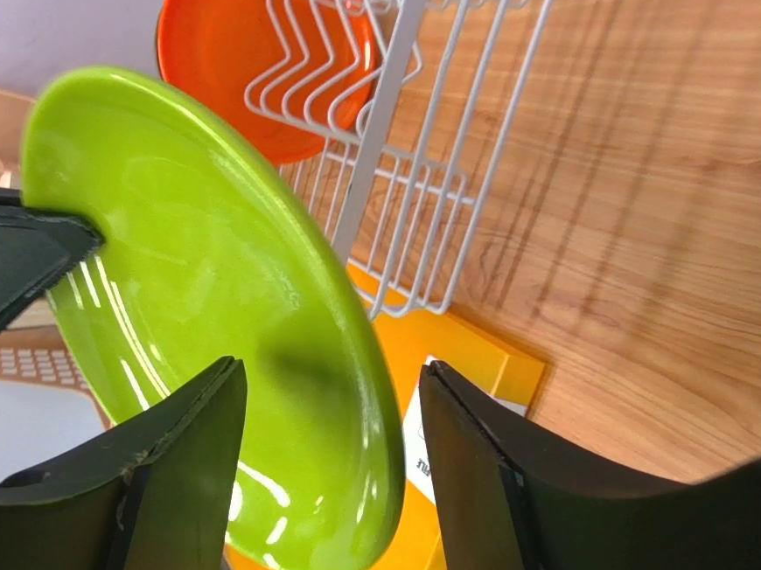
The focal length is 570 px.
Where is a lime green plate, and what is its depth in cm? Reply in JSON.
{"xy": [212, 281], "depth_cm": 16.2}
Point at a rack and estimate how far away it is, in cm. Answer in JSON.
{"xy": [394, 196], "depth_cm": 38.6}
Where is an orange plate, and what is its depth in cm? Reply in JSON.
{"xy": [219, 47], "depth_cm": 37.8}
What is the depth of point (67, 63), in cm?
68.8
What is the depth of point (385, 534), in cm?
13.0
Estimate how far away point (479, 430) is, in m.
0.09
